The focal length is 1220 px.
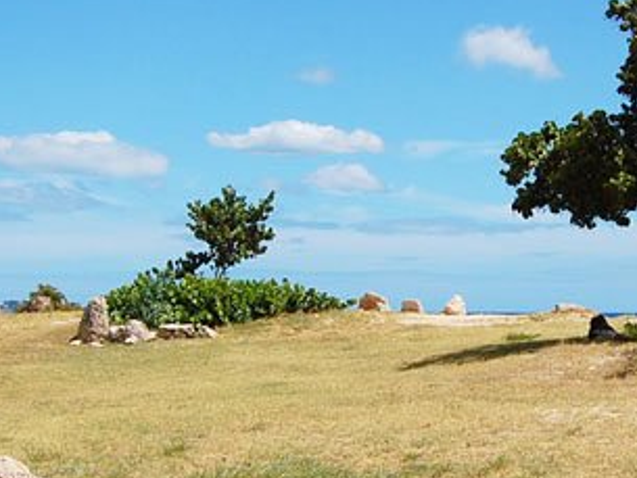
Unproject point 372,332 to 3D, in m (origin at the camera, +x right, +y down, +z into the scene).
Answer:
(1.15, 1.97, 25.55)

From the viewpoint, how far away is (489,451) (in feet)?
31.6

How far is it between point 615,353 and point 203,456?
8.56 m

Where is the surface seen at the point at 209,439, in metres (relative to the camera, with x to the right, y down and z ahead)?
(-0.99, 1.87, 11.55)

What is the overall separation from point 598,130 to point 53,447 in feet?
36.9

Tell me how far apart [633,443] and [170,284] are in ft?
68.6

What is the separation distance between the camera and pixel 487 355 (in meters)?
18.9

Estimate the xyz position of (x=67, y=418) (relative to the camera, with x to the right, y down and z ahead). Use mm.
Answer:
(-2701, 1968, 13747)

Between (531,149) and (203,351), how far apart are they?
284 inches

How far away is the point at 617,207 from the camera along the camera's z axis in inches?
764

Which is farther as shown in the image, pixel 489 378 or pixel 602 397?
pixel 489 378

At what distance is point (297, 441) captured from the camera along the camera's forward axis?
11003mm

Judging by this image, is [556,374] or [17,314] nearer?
[556,374]

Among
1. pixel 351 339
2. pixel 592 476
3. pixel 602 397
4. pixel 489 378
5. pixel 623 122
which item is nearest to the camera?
pixel 592 476

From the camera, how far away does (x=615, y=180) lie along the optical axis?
18.8m

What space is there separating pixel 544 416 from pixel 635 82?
995 centimetres

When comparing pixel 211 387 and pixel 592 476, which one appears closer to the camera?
pixel 592 476

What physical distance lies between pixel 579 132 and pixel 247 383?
700cm

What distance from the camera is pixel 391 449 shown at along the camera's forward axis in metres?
10.1

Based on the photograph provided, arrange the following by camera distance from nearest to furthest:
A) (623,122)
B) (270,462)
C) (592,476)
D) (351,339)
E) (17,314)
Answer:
(592,476) → (270,462) → (623,122) → (351,339) → (17,314)

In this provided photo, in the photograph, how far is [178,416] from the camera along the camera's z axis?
43.6 feet

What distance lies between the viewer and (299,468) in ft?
31.6

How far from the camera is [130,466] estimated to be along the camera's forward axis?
1043cm
